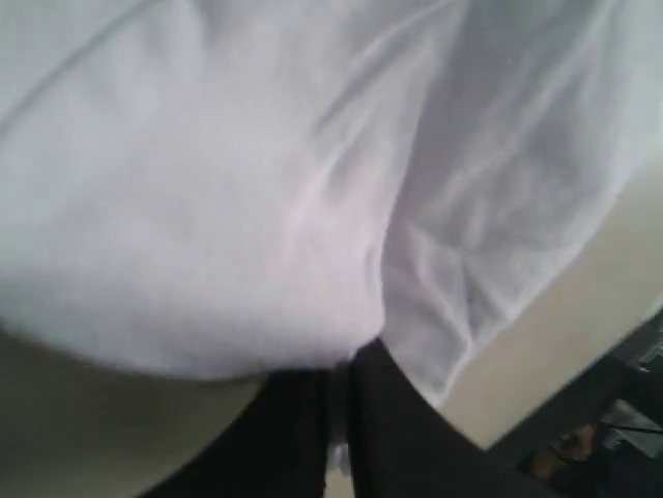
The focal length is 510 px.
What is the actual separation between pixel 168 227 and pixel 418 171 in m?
0.068

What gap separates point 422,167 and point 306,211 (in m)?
0.039

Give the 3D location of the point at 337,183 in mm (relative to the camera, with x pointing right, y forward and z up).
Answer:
(2, 113, 10)

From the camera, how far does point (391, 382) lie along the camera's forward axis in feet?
0.290

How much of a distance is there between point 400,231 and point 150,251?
68 millimetres

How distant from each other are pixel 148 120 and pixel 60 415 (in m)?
0.057

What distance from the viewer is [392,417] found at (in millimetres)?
77

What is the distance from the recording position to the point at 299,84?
9.8 cm

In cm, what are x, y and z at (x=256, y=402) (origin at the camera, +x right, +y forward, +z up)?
(-1.2, 8.4, -2.9)

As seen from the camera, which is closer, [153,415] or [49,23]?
[49,23]

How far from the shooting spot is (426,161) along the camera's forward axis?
13.3 cm

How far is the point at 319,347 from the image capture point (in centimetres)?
10.2

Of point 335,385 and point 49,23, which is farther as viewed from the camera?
point 335,385

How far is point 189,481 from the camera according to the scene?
61mm

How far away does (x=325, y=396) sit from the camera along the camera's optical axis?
0.091 meters

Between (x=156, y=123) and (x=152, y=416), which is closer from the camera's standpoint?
(x=156, y=123)

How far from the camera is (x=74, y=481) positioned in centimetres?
10.6

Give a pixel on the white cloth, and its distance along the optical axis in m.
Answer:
(260,208), 0.102 m
